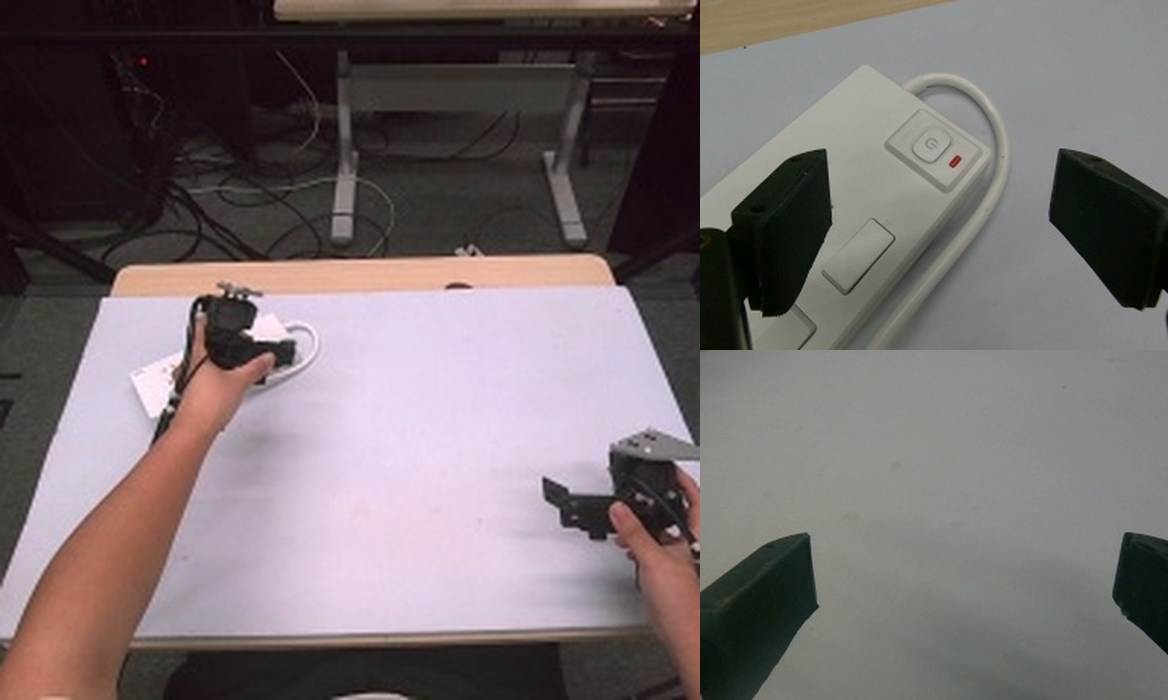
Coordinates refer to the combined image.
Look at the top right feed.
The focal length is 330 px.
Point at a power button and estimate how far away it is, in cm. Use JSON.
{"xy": [929, 146], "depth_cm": 15.4}
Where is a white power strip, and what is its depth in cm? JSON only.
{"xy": [849, 237], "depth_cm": 13.6}
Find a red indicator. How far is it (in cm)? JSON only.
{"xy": [956, 163], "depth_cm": 15.0}
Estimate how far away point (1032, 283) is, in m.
0.153
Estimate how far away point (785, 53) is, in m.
0.212
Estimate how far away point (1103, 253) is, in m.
0.083
